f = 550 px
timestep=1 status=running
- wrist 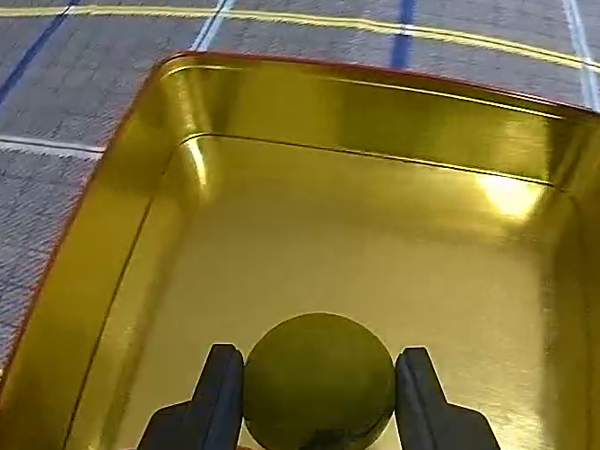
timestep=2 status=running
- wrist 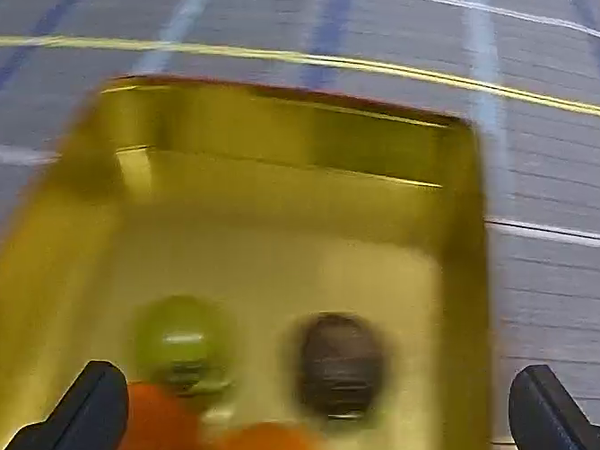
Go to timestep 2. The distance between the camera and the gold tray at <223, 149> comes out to 26.4 cm.
